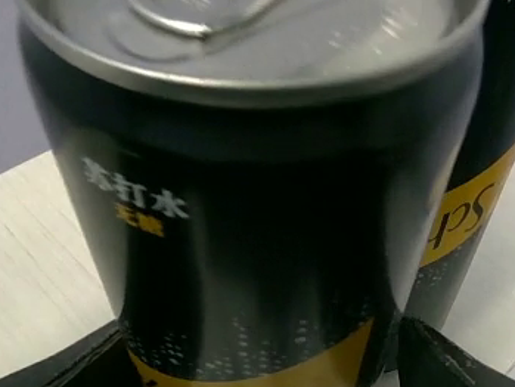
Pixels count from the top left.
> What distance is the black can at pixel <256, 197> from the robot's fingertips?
8.9 centimetres.
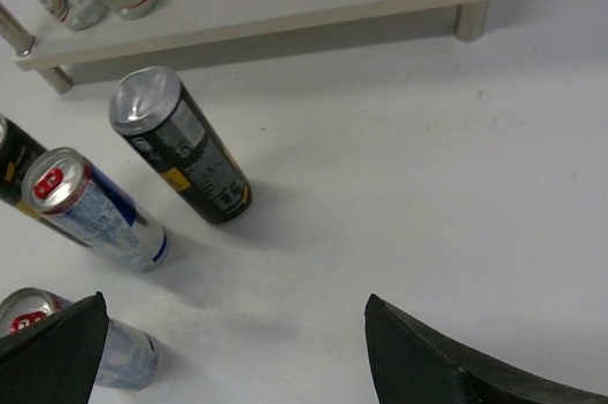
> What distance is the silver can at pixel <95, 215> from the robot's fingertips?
21.5 centimetres.
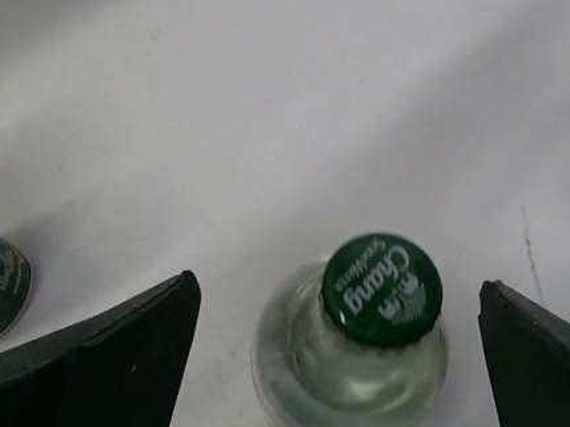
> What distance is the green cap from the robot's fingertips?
3.9 centimetres.
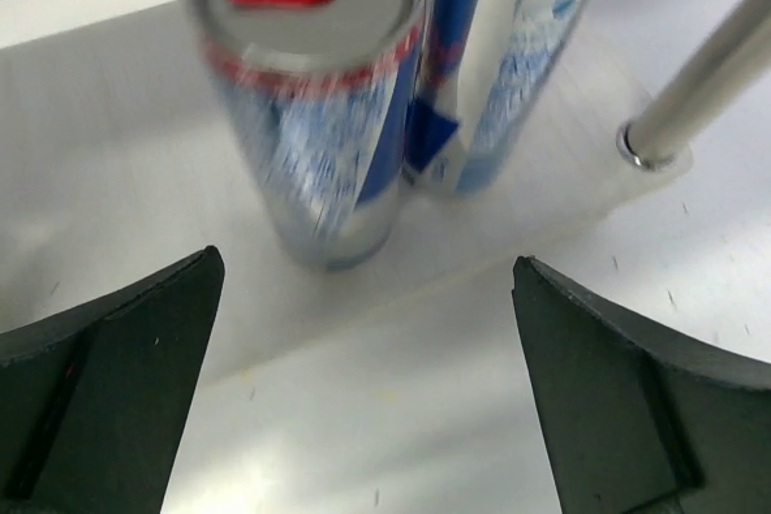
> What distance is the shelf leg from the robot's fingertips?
15.4 centimetres.
